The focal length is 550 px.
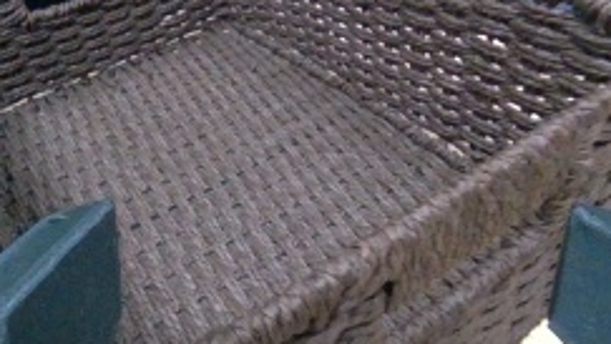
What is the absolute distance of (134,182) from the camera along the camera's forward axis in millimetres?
337

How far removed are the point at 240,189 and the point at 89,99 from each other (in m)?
0.16

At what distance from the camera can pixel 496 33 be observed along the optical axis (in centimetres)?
27.1

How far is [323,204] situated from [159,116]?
0.497 feet

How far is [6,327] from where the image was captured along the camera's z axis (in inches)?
2.34

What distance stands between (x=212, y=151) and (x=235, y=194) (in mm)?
47

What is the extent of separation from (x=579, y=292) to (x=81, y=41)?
0.41 m

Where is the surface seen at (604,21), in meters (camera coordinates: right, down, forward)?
(0.123, -0.062, 0.235)

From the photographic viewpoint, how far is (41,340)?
67 millimetres

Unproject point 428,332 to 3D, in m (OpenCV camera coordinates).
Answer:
(0.038, 0.050, 0.169)

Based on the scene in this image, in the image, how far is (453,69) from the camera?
0.30m

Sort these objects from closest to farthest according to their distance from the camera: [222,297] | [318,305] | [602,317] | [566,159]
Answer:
[602,317] < [318,305] < [566,159] < [222,297]

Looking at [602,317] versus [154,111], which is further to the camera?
[154,111]

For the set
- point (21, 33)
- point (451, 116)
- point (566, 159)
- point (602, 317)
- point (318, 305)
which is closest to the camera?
point (602, 317)

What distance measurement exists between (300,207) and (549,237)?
0.14 meters

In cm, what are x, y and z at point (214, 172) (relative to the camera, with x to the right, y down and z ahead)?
(-5.7, 0.0, 34.0)

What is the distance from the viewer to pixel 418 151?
0.34 metres

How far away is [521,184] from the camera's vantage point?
161mm

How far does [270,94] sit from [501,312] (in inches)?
9.74

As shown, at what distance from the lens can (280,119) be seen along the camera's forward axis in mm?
379

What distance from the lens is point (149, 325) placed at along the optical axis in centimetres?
25.3

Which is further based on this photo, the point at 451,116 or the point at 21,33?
the point at 21,33
